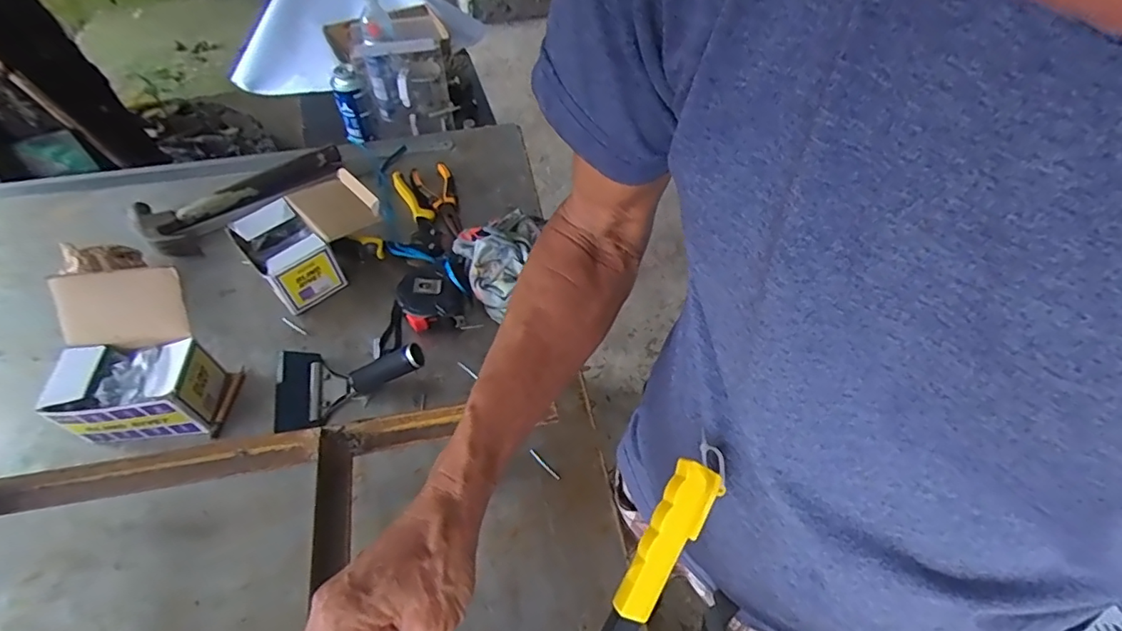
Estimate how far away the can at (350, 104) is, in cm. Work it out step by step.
Edge pixels: (339, 64), (365, 142)
True size ≈ 16.1 cm
Apparent size = √((365 - 339)² + (142 - 64)²) = 82 px
Focal length ≈ 540 px
Distance = focal length · true size / apparent size = 540 · 16.1 / 82 = 106.0 cm
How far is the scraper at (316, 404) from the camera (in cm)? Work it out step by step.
Edge pixels: (277, 374), (424, 364)
True size ≈ 17.0 cm
Apparent size = √((424 - 277)² + (374 - 364)²) = 147 px
Distance = focal length · true size / apparent size = 540 · 17.0 / 147 = 62.4 cm
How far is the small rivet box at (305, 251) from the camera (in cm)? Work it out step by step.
Edge pixels: (257, 271), (379, 200)
True size ≈ 18.5 cm
Apparent size = √((379 - 257)² + (271 - 200)²) = 141 px
Distance = focal length · true size / apparent size = 540 · 18.5 / 141 = 70.9 cm
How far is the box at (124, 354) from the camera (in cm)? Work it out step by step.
Edge pixels: (41, 390), (235, 390)
True size ≈ 20.7 cm
Apparent size = 235 - 41 = 194 px
Distance = focal length · true size / apparent size = 540 · 20.7 / 194 = 57.6 cm
